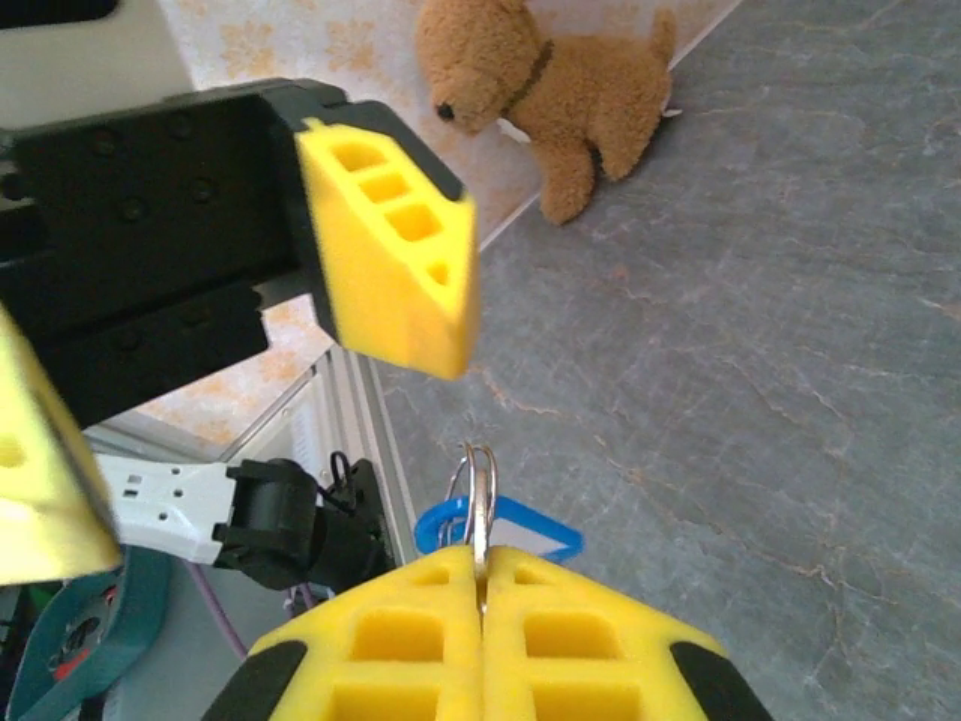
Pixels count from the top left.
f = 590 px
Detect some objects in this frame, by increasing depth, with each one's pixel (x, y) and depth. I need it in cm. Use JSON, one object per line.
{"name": "brown plush dog", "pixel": [482, 62], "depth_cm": 48.8}
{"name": "teal plastic bin", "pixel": [135, 621], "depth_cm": 67.6}

